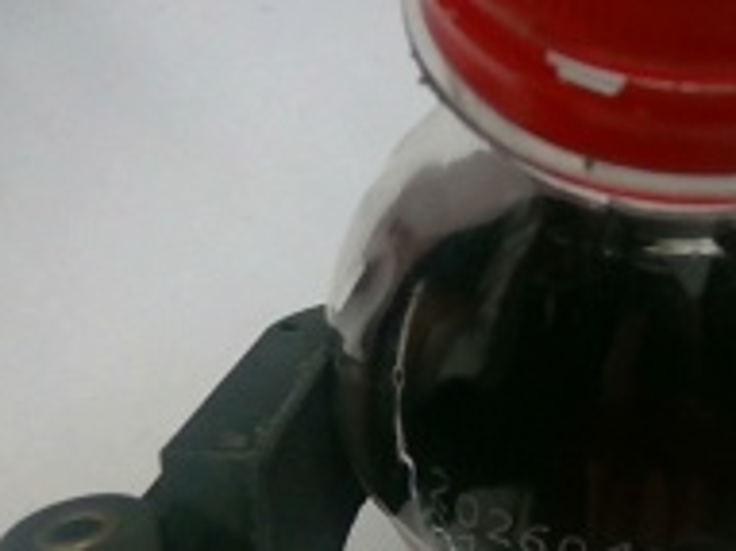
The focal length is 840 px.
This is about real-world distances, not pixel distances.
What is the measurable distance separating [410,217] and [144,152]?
0.672 feet

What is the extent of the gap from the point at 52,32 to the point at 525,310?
0.279 meters

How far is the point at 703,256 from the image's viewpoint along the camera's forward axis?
0.065m

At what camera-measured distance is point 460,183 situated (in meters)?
0.076

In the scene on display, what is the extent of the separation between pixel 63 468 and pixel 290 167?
10.1 cm

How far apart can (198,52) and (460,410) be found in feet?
0.793

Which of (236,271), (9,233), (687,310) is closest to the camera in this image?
(687,310)

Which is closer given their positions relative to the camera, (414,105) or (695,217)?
(695,217)

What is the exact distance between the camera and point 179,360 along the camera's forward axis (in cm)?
22.6

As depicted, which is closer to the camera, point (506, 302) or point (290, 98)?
point (506, 302)

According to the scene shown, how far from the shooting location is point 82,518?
0.075 m

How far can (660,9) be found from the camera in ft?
0.151

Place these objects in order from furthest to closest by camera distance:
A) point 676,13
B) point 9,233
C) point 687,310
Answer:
point 9,233 > point 687,310 > point 676,13

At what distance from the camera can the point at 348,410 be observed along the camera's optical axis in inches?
3.52

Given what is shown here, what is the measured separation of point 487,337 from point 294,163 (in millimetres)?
192

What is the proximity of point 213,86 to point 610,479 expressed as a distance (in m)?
0.236

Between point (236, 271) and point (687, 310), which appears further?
point (236, 271)

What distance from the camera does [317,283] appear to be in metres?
0.233

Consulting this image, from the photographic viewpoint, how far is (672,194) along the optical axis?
5.7 centimetres

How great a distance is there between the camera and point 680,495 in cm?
7.0

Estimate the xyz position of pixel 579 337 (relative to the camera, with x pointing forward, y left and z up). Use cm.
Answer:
(7.0, -1.8, -0.5)

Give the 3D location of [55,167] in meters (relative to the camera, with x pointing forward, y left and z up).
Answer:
(0.273, 0.090, 0.032)

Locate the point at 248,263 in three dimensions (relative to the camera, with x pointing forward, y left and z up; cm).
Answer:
(24.0, 3.1, 0.3)
